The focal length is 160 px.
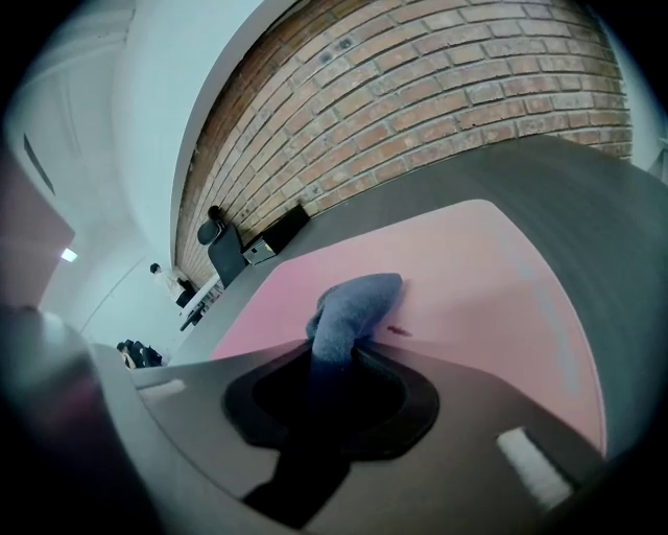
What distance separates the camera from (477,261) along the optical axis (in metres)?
0.110

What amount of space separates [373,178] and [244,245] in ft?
3.075

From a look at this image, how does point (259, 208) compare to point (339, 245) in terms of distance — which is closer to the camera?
point (339, 245)

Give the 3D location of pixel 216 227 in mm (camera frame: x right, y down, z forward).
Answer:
(-701, -208, 805)

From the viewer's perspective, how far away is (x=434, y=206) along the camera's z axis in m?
0.215

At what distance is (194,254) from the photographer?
1640 millimetres

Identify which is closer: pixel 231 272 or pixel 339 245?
pixel 339 245

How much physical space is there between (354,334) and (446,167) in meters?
0.440

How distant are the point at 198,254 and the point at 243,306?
1897 mm

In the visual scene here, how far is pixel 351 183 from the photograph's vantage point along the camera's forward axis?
52.0cm

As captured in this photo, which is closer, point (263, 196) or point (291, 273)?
point (291, 273)

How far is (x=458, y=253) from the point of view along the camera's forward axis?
0.129 m

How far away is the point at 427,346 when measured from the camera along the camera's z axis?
91 mm

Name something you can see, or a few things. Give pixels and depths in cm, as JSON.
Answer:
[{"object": "bunched blue cloth", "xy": [355, 303], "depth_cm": 10.7}]

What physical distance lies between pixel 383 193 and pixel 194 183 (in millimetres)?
1193

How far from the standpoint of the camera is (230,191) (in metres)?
0.742

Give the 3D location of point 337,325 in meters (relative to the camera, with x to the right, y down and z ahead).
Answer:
(0.002, 0.040, 0.097)

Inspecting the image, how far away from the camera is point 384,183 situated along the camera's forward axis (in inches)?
18.29
